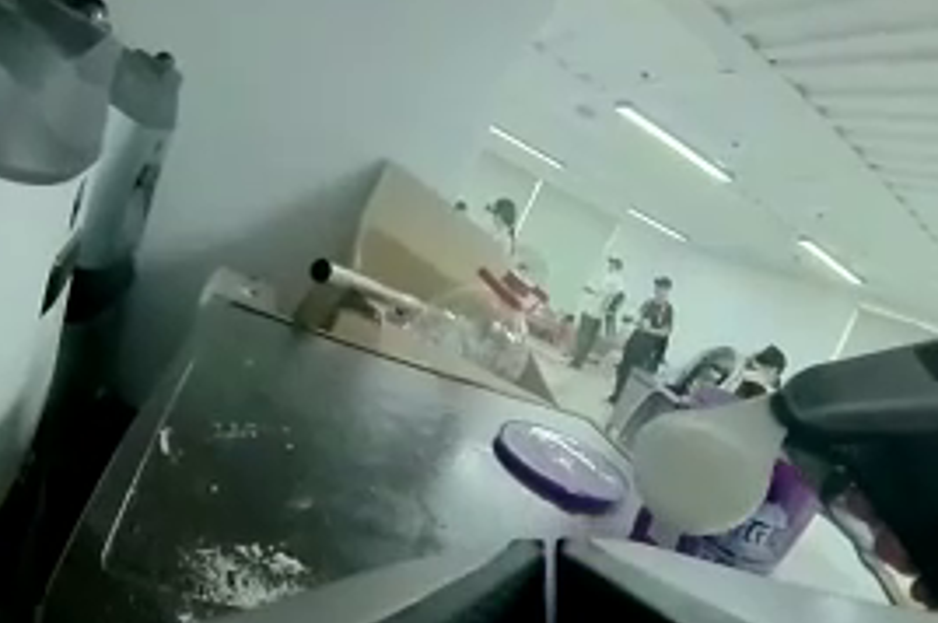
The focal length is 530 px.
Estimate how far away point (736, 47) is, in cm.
264.4
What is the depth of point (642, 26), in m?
2.943
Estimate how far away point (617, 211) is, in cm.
515.2
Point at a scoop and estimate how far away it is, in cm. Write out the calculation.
Pixel: (708, 453)
Endpoints: (700, 410), (717, 535)
Size in the image = √((717 − 700)² + (535 − 410)²) = 126 px
True size ≈ 4.3 cm
Depth = focal length × true size / size in the image = 530 × 4.3 / 126 = 18.1 cm
